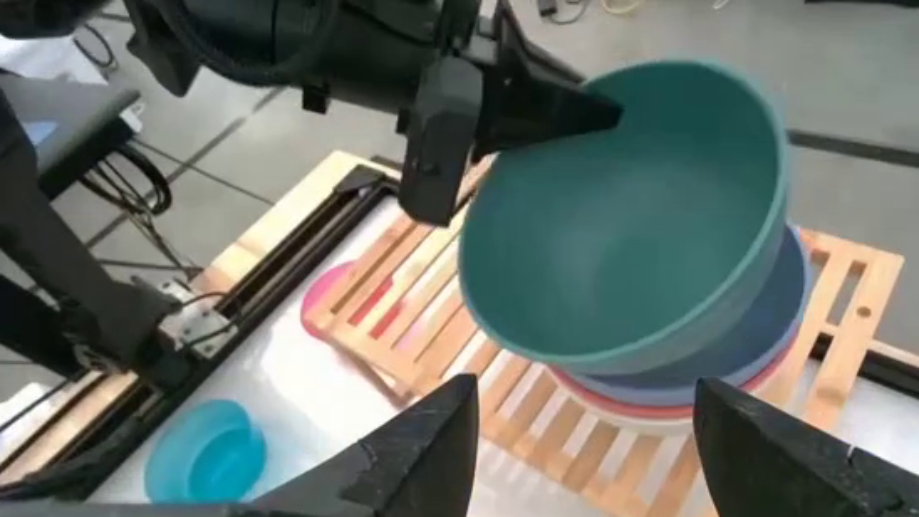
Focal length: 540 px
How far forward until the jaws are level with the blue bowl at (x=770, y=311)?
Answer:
about 6.0 in
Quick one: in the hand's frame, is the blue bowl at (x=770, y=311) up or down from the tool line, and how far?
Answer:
down by 1.6 in
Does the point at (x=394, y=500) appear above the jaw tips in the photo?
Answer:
no
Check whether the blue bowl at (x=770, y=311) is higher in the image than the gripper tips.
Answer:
yes
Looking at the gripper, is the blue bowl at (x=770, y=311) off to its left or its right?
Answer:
right
